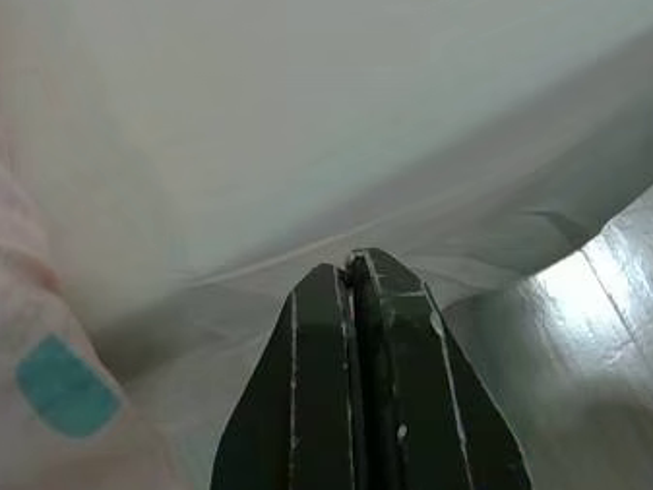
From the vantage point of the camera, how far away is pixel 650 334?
670mm

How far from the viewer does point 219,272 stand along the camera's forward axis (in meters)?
0.274

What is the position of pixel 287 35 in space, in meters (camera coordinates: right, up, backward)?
(-0.014, 0.074, -0.275)

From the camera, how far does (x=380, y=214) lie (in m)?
0.286

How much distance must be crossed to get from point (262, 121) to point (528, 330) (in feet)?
1.533

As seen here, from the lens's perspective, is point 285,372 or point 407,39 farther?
point 407,39

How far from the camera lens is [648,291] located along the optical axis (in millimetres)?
683

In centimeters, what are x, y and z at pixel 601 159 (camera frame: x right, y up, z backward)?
(11.6, 3.6, -33.5)

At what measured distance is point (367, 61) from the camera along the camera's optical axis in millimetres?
271

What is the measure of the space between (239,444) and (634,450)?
2.158 ft

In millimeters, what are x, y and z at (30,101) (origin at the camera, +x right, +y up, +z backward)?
(-109, 53, -282)

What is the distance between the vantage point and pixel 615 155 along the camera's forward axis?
33.8 cm

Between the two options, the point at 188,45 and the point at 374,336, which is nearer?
the point at 374,336

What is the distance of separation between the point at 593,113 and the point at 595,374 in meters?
0.425

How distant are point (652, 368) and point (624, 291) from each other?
69mm

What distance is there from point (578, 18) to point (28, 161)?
7.81 inches

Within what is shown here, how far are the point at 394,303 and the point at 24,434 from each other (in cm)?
18.1

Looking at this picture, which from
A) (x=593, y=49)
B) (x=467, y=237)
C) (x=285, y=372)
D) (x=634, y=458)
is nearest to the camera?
(x=285, y=372)

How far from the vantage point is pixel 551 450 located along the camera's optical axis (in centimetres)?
66.4

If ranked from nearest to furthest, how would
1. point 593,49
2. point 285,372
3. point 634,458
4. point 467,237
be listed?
1. point 285,372
2. point 593,49
3. point 467,237
4. point 634,458

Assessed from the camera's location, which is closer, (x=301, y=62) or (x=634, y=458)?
(x=301, y=62)

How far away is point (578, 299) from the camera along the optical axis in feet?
2.257

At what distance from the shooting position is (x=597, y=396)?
2.166 ft
